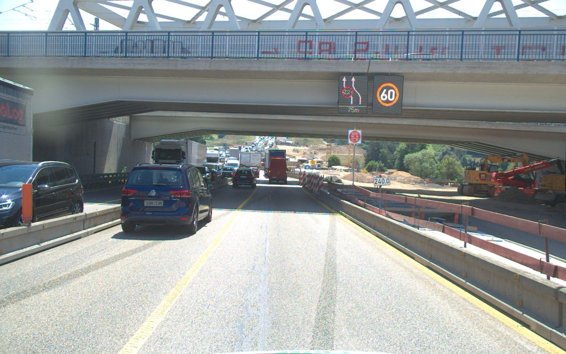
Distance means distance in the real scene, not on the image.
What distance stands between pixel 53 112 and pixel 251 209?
1427 cm

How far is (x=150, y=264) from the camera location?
785 centimetres

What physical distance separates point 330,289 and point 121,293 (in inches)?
107

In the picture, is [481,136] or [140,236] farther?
[481,136]

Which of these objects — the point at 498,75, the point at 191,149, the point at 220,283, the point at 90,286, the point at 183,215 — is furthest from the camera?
the point at 191,149

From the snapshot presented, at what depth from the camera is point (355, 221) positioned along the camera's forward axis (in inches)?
610

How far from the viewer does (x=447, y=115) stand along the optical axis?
2718cm

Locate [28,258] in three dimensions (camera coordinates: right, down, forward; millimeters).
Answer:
(-4387, 1363, 8053)

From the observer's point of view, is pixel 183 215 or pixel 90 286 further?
pixel 183 215

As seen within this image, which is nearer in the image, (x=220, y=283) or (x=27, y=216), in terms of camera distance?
(x=220, y=283)

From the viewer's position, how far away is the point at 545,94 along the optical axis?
2156 cm

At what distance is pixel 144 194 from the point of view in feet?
33.4

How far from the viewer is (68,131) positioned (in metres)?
40.1

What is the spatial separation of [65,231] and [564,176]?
35.8m

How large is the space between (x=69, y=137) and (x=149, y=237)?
33.4m

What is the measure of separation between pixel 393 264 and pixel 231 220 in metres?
7.69

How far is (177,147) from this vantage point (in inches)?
1735

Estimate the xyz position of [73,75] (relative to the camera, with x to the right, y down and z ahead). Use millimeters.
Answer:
(-11717, -5117, 26028)

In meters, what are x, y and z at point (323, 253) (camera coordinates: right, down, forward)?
(0.69, 1.49, 9.32)

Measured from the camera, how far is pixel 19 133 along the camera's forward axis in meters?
15.0

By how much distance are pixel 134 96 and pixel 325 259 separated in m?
20.0

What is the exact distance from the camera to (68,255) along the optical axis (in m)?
8.46

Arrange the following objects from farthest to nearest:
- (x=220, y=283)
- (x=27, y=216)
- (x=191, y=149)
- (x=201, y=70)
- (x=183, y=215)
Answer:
1. (x=191, y=149)
2. (x=201, y=70)
3. (x=183, y=215)
4. (x=27, y=216)
5. (x=220, y=283)
